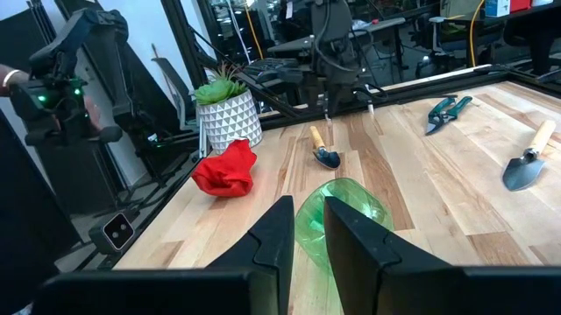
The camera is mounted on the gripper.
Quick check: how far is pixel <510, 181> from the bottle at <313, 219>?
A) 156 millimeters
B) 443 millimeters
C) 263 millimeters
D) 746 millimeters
C
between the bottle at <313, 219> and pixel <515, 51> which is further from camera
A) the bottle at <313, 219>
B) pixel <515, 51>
B
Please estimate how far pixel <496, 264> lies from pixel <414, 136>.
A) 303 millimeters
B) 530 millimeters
A
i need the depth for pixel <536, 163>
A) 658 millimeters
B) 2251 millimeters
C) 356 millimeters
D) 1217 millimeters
C
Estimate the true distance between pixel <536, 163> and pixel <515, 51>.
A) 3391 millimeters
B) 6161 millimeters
A
